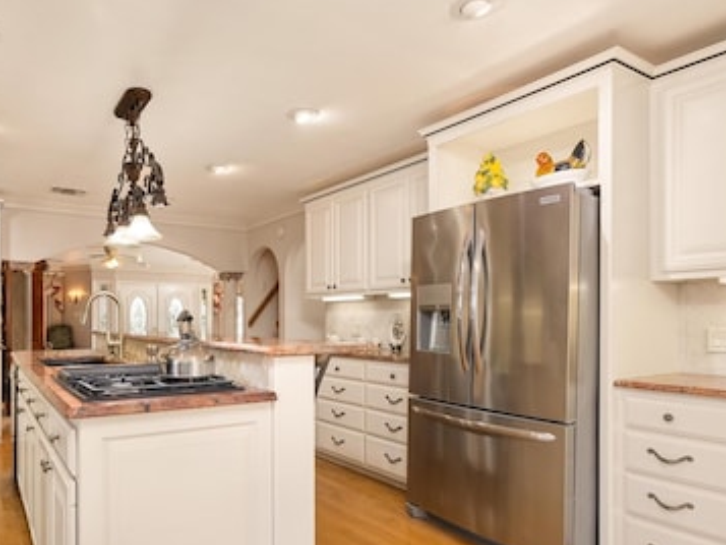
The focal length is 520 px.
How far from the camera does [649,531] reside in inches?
98.0

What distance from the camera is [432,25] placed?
7.83 feet

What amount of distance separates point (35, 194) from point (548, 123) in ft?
14.2

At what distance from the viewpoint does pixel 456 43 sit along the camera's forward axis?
2558mm

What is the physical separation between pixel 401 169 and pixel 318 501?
2483 millimetres

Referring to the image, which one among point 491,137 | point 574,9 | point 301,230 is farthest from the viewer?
point 301,230

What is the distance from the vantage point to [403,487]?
3606 mm

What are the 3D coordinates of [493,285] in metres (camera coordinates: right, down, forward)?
(0.59, 0.08, 2.77)

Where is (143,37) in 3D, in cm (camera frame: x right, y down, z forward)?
(-97, -102, 220)

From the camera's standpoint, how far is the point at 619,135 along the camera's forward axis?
2.72m

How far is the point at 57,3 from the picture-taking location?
190 cm

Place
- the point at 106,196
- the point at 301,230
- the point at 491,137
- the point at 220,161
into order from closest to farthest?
the point at 491,137 → the point at 220,161 → the point at 106,196 → the point at 301,230

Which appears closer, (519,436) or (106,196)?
(519,436)

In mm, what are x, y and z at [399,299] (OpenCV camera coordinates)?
(252, 254, 4642)

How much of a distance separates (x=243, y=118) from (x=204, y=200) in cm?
222

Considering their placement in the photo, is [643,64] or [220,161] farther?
[220,161]

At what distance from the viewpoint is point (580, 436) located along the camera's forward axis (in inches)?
101

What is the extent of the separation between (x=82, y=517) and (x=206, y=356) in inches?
37.9

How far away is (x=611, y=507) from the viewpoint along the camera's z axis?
257 cm

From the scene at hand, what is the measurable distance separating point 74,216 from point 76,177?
1133 millimetres

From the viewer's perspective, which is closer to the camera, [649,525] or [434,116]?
[649,525]

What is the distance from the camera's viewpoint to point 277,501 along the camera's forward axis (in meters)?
1.70

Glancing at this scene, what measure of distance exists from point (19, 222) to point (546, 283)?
483 centimetres
